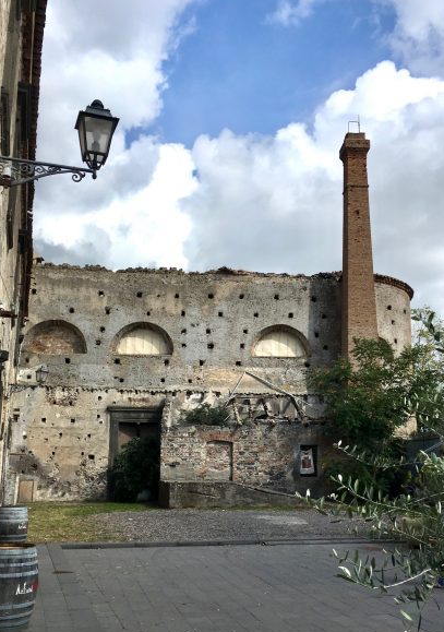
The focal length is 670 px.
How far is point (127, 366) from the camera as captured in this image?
27.3 m

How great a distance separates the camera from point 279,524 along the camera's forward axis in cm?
1608

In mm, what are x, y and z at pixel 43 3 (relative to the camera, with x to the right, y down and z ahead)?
(-2632, -4589, 9783)

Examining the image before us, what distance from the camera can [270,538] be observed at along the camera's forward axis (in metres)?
13.4

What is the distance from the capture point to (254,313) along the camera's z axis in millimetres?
28427

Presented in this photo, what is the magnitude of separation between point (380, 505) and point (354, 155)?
2738 cm

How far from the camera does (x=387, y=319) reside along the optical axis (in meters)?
28.6

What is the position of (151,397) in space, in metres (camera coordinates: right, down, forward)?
(-2.82, 3.26, 26.73)

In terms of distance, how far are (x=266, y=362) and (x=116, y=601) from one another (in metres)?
20.5

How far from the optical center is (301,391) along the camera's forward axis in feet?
91.1

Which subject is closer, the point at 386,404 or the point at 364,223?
the point at 386,404

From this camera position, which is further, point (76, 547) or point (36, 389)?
point (36, 389)

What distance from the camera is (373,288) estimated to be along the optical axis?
27.4 metres

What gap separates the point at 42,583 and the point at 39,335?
64.4 feet

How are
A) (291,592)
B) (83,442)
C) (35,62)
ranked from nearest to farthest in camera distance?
(291,592)
(35,62)
(83,442)

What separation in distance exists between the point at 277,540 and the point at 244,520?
12.8 ft

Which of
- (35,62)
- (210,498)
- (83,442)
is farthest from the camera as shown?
(83,442)

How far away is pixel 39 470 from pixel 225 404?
7310mm

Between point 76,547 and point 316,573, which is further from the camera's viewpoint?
point 76,547

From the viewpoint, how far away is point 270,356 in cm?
2821

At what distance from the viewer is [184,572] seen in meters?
9.77

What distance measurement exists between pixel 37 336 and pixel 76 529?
13.8 m

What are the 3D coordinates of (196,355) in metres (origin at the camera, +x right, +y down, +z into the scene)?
(-1.04, 1.62, 27.74)
